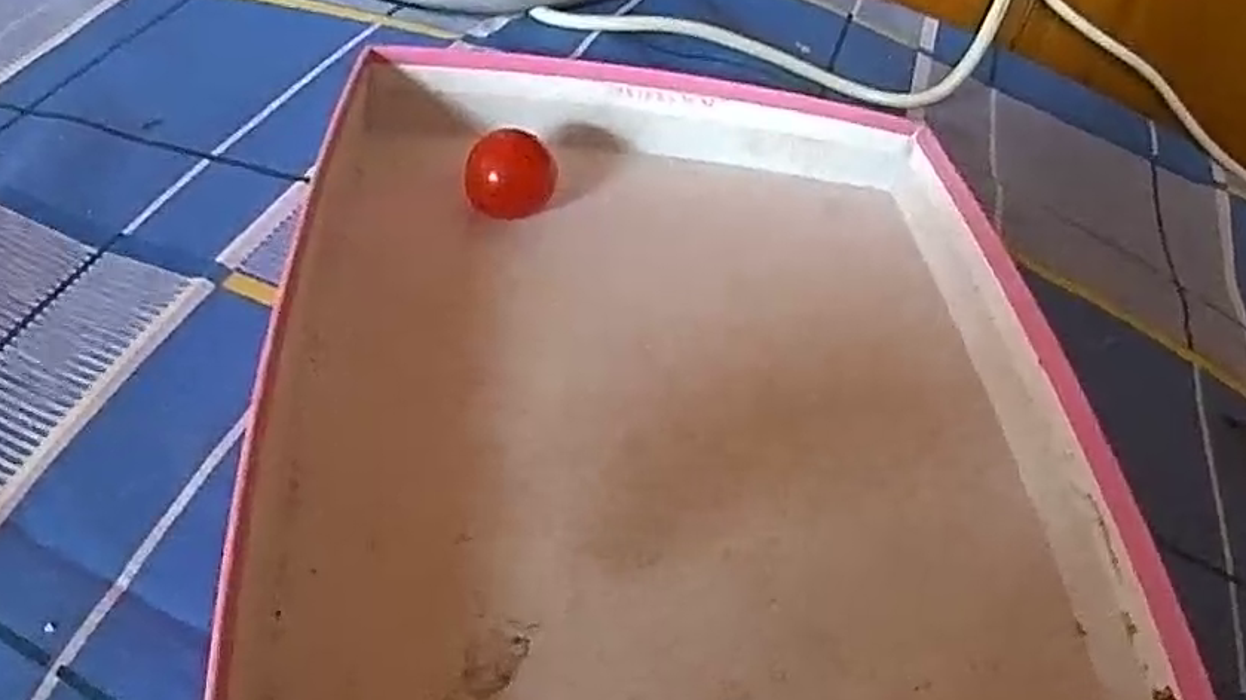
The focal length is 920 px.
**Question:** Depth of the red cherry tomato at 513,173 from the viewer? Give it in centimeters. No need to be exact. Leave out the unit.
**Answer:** 24

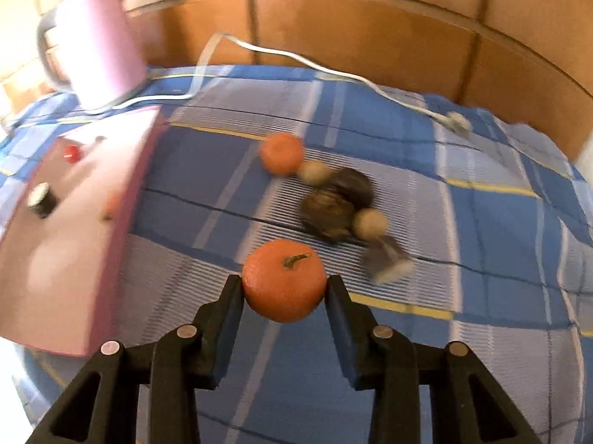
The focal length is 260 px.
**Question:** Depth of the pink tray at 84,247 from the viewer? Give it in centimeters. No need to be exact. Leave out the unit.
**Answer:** 19

